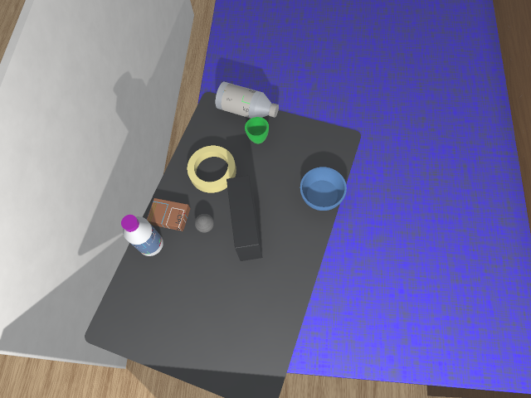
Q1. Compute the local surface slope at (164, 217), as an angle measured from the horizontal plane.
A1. About 0°.

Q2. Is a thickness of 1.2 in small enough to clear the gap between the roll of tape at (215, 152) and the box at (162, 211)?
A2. Yes.

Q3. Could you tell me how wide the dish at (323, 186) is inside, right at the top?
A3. About 3.5 in.

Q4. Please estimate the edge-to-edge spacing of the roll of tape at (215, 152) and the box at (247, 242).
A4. About 1.0 in.

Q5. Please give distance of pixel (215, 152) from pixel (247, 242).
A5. About 10.3 in.

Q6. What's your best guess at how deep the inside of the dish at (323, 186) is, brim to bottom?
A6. About 1.3 in.

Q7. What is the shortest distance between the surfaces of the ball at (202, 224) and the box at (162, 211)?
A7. About 1.0 in.

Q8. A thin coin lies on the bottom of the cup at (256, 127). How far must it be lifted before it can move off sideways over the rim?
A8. About 1.6 in.

